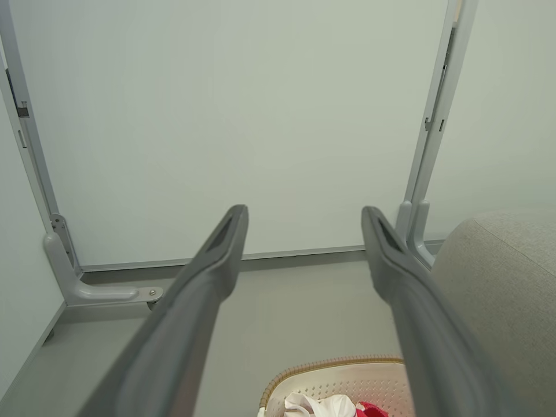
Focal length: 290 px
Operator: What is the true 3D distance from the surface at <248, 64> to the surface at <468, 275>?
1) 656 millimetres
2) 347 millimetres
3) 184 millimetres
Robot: 1)
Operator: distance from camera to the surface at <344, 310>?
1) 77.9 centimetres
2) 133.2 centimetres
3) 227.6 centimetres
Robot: 1)
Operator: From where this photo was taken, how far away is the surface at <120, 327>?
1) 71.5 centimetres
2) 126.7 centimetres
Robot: 1)
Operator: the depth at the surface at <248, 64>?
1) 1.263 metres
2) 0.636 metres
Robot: 2)
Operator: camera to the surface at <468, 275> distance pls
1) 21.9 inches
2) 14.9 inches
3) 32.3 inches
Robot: 1)
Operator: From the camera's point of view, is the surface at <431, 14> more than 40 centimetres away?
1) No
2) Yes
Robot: 2)
